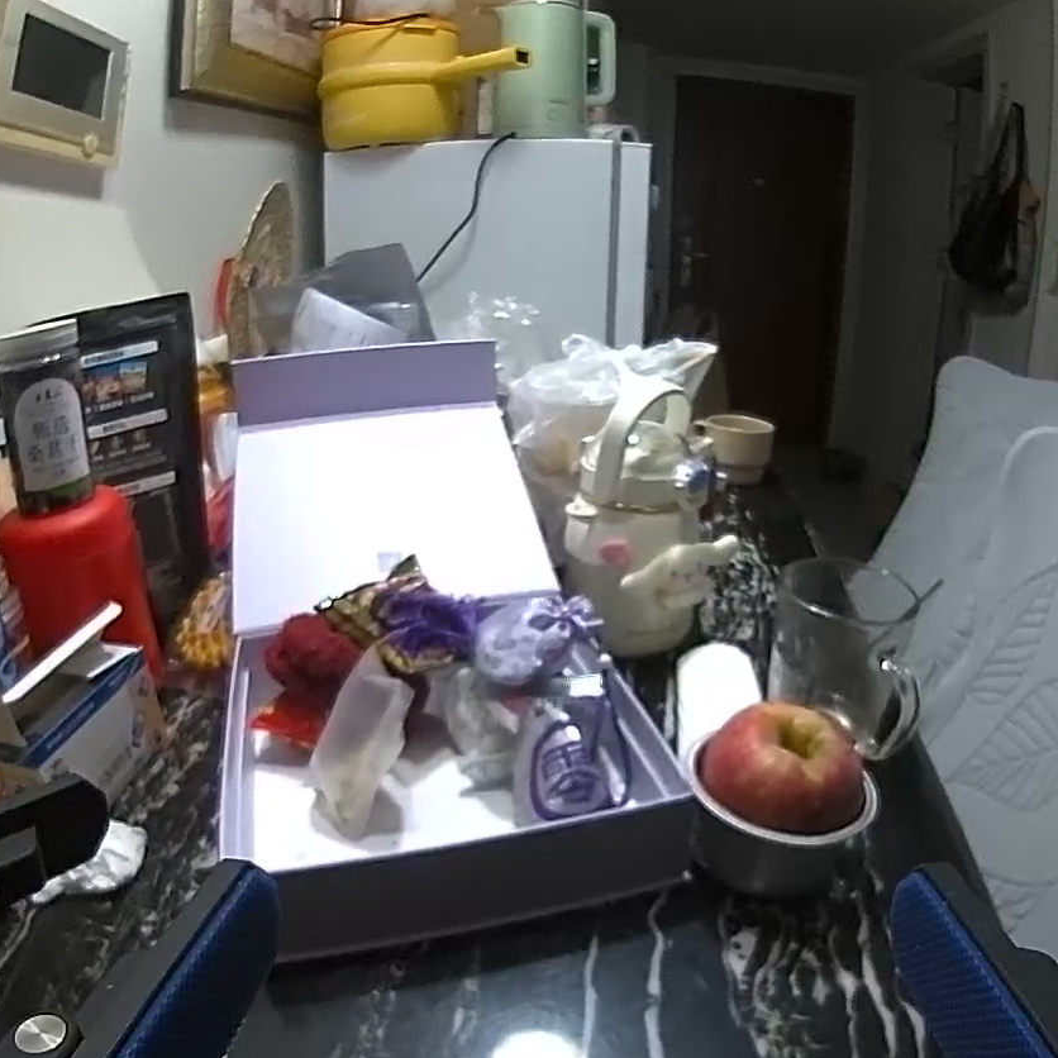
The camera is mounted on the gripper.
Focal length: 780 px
**Question:** To get the apple onto the box at pixel (373,458), is the required image direction down or up?
**Answer:** up

**Question:** The apple stays where it is. Does the box at pixel (373,458) need to be moved left or right to reach it?
**Answer:** right

**Question:** Is the gripper opening of 10 centimeters too narrow to fit around the apple? Return a boolean.
**Answer:** false

**Question:** The box at pixel (373,458) is fixed in place. Closer to the camera or farther from it: which way does the apple have to go to reach it?
**Answer:** farther

